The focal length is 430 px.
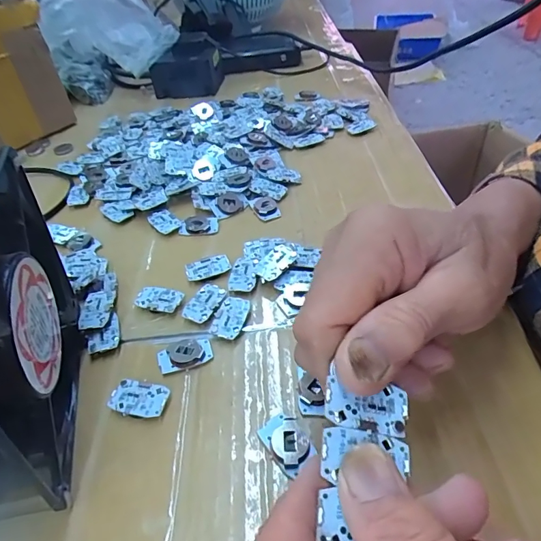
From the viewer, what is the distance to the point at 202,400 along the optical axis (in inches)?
8.88

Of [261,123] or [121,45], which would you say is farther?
[121,45]

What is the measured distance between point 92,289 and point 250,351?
0.376 ft

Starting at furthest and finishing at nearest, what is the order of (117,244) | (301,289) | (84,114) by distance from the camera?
(84,114) → (117,244) → (301,289)

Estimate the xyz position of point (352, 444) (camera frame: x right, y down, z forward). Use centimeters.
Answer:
(2.7, 5.7, 14.4)

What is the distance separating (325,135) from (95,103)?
301 mm

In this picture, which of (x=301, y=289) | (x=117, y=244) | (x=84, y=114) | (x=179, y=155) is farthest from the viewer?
(x=84, y=114)

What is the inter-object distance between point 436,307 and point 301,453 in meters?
0.092

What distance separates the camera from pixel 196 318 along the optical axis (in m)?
0.260

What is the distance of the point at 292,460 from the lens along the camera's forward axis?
0.639 feet

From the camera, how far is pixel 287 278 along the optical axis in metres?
0.275

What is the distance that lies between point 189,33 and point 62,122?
189 millimetres

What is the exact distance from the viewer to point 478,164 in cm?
75.1

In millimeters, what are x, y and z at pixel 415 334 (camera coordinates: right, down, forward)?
(51, 23, 154)

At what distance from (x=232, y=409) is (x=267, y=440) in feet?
0.083

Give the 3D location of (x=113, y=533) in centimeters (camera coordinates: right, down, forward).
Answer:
(-6.6, 11.1, 18.4)

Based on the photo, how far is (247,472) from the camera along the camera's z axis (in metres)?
0.197

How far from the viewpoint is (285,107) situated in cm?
46.2

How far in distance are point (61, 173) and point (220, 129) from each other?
0.154 meters

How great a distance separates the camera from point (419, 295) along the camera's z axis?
0.161 m

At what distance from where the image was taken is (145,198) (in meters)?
0.344

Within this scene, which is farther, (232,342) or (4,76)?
(4,76)

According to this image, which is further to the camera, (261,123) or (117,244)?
(261,123)
